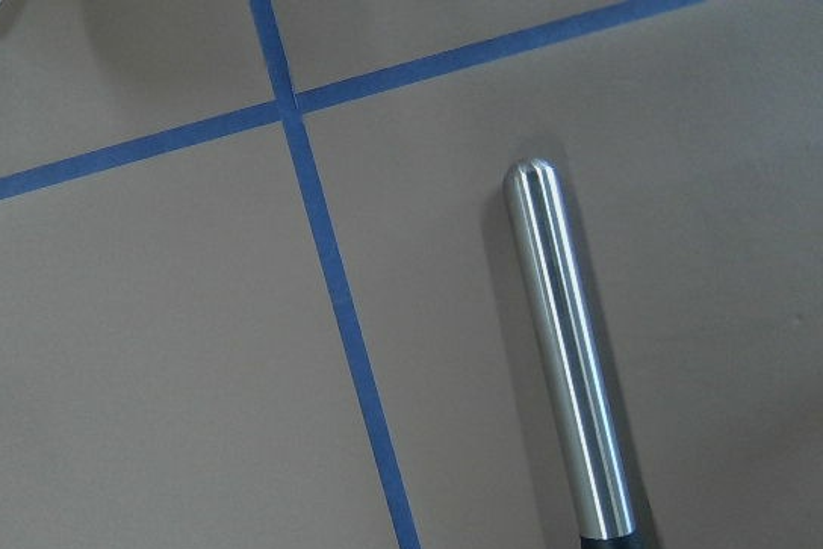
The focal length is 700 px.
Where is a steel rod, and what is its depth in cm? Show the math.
Pixel: (578, 392)
Endpoints: (549, 394), (604, 382)
Size in pixels = √((604 − 549)² + (394 − 382)²) = 56 px
True size ≈ 2.5 cm
Depth = focal length × true size ÷ size in pixels = 700 × 2.5 ÷ 56 = 31.2 cm
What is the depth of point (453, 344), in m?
0.34
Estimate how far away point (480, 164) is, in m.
0.33
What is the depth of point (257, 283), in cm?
33.3
